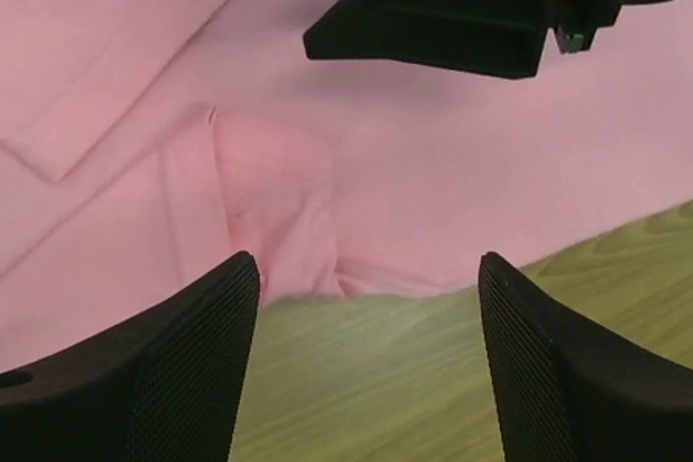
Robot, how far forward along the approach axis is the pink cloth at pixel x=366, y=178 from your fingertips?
~11.6 centimetres
